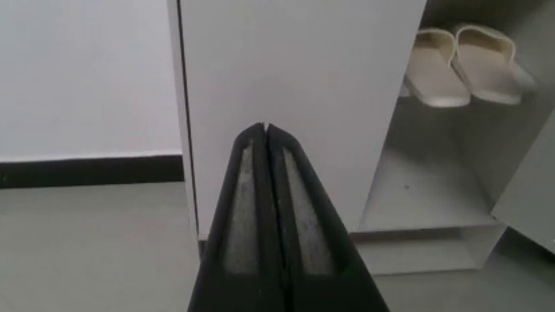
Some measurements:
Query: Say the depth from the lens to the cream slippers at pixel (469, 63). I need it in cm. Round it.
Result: 56 centimeters
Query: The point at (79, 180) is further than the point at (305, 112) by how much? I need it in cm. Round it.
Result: 32 centimeters
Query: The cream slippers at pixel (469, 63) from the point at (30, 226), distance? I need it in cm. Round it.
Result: 71 centimeters
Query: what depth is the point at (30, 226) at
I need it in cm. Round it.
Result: 71 centimeters
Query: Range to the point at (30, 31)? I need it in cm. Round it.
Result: 60 centimeters
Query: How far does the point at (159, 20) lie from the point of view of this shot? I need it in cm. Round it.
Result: 61 centimeters
